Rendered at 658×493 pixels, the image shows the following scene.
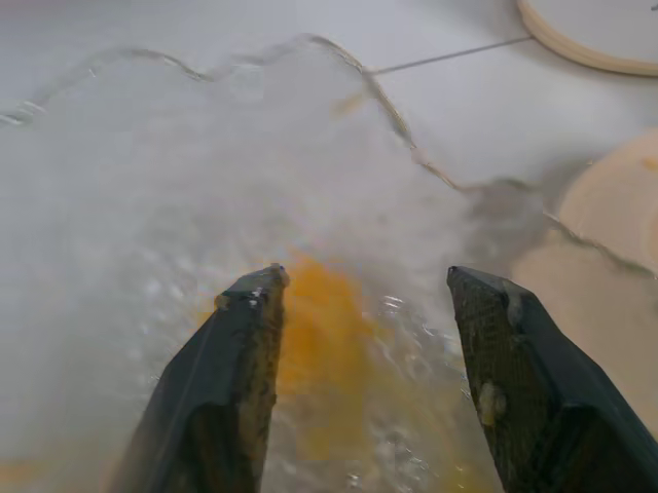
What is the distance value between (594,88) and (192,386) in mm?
230

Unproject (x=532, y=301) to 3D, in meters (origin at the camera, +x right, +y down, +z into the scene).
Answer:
(0.040, 0.010, 0.077)

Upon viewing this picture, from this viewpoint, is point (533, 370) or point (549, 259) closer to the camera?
point (533, 370)

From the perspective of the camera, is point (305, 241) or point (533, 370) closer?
point (533, 370)

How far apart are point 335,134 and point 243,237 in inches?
2.40

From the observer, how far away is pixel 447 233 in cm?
14.8

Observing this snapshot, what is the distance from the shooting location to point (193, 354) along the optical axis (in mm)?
66

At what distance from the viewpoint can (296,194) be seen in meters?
0.16

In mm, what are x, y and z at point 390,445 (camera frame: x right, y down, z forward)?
(17, 54, 110)

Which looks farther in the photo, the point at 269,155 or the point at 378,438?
the point at 269,155

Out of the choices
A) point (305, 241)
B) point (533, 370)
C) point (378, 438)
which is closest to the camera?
point (533, 370)

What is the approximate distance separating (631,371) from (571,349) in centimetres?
6.3

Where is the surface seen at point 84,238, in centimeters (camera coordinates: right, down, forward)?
(-8.7, -0.4, 14.6)

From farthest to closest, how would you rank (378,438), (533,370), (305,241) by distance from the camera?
(305,241) > (378,438) > (533,370)

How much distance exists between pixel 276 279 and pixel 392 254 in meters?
0.06

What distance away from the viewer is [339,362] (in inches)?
4.80

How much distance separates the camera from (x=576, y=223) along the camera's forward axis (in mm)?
137

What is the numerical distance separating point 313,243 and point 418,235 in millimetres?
39

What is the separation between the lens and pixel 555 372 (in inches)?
2.44

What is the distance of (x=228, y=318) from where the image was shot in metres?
0.07

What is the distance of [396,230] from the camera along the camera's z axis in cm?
14.9

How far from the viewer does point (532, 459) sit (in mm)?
64

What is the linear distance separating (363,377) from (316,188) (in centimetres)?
7.5
